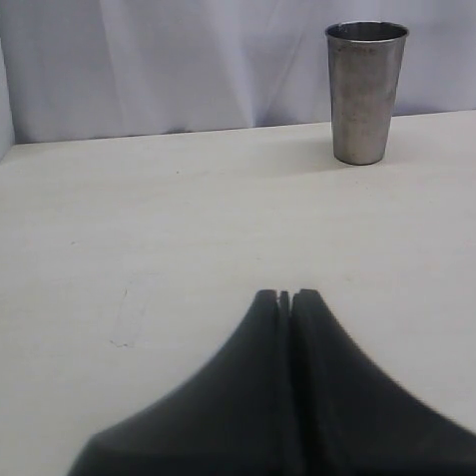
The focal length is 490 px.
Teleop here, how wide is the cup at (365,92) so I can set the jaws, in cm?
I'd estimate 7.2 cm.

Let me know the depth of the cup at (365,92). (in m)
0.515 m, roughly.

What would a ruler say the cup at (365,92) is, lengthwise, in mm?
close to 159 mm

